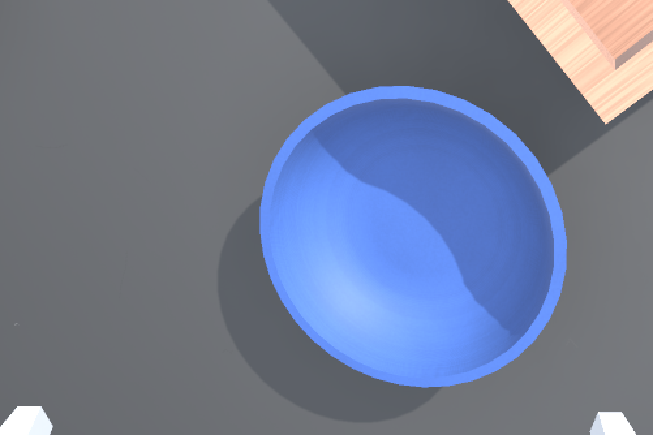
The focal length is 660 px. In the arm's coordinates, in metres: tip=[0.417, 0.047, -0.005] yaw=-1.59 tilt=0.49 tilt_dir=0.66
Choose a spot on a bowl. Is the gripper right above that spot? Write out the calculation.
Bowl: pixel (413, 236)
Where the gripper would land: (431, 260)
Offset right in the image: about -0.006 m
Offset up in the image: about 0.007 m
Image right, in the arm's axes = (cos(yaw), sin(yaw)) = (cos(-1.59), sin(-1.59)) = (-0.019, -1.000)
Image up, in the arm's axes = (-sin(yaw), cos(yaw)) = (1.000, -0.019)
Move = offset right * image right + offset up * image up = -0.006 * (-0.019, -1.000) + 0.007 * (1.000, -0.019) = (0.007, 0.006) m
Target = tip + move = (0.417, 0.047) + (0.007, 0.006) = (0.424, 0.053) m
Length of the move = sqrt(0.007^2 + 0.006^2) = 0.009 m
Lined up (within 0.02 m)? 0.009 < 0.02, so yes
